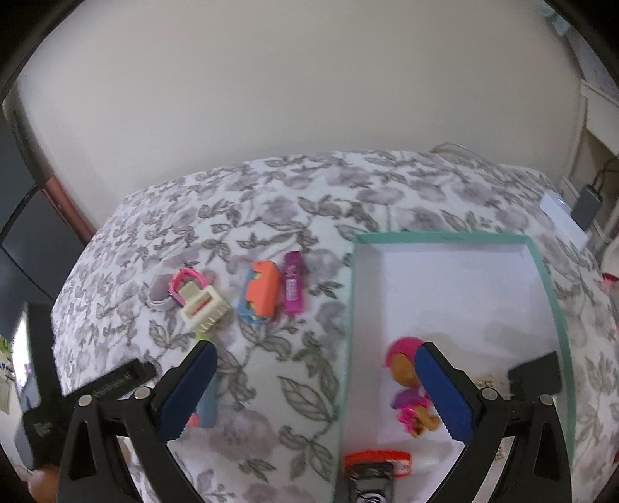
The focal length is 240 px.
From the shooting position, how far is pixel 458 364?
175 millimetres

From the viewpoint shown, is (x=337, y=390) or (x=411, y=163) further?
(x=411, y=163)

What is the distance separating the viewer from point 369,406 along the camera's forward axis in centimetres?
17.5

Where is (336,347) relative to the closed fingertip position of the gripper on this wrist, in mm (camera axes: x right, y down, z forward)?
(20, 34, 87)

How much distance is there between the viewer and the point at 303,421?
0.179 m

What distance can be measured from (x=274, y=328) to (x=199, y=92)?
0.547 meters

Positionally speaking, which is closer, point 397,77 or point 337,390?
point 337,390

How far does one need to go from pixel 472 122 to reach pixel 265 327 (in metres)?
0.517

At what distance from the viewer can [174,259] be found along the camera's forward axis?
33.2 centimetres

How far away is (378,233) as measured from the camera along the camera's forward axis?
0.816 ft

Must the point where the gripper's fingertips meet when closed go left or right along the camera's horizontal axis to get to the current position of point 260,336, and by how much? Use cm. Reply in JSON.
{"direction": "left", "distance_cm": 5.6}

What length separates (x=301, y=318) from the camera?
0.242 meters

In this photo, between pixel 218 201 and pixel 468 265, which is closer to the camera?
pixel 468 265

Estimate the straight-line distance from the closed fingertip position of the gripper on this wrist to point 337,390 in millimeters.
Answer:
94

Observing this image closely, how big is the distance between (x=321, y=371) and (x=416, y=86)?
486 mm

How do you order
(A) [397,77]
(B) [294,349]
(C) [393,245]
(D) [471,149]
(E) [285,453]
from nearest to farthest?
(E) [285,453] < (B) [294,349] < (C) [393,245] < (A) [397,77] < (D) [471,149]

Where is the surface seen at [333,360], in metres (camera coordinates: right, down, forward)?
(0.018, 0.081, 0.209)

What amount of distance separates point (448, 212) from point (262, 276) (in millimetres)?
261

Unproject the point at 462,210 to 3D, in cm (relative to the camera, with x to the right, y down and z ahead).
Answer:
(21.3, -8.9, 28.4)

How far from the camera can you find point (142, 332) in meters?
0.269

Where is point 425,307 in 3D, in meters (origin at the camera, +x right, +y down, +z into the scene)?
(0.111, 0.034, 0.217)

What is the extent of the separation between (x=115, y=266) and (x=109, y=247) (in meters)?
0.132

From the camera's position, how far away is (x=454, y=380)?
0.232 feet

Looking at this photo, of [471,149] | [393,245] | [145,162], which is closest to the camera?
[393,245]

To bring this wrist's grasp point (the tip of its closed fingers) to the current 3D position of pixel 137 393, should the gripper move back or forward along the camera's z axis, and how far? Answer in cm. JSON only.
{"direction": "back", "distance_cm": 7.0}

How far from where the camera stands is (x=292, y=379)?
0.673ft

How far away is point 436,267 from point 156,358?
0.355 meters
